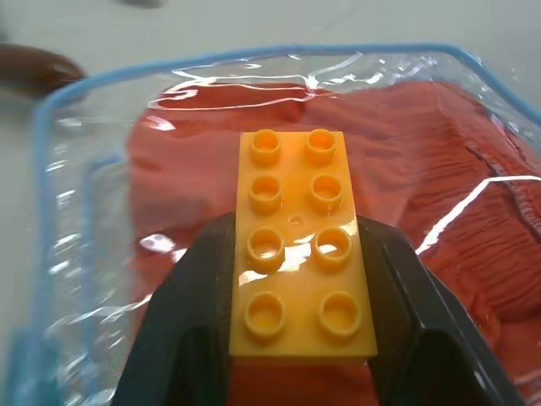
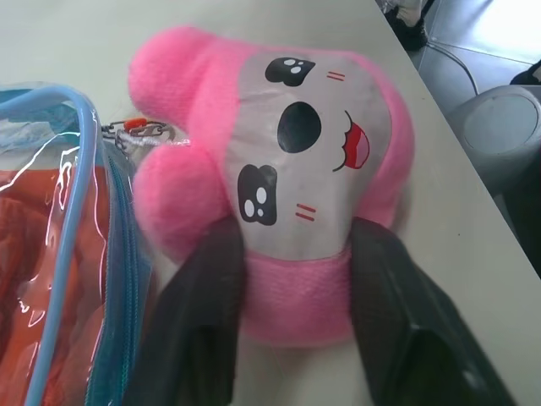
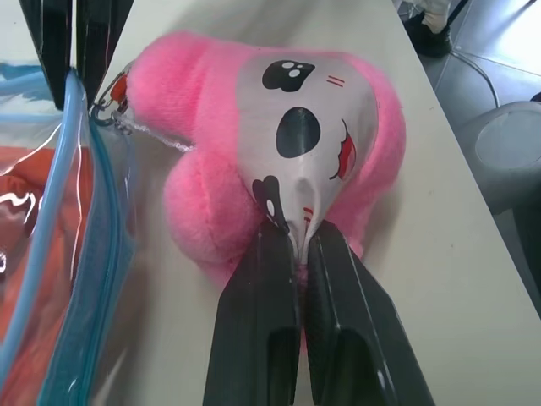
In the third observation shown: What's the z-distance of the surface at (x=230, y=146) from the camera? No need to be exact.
93 mm
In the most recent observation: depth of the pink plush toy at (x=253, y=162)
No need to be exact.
89 mm
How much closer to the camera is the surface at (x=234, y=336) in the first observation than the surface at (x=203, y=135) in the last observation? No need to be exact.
25 mm
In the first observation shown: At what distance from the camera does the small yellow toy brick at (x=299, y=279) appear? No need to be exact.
78 mm
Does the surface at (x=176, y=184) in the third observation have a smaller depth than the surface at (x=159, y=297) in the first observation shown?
no
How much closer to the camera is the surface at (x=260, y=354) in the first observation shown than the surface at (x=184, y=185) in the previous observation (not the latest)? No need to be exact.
22 mm
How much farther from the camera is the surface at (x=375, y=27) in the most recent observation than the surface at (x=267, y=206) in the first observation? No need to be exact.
153 mm
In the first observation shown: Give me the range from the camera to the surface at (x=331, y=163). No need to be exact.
97 mm
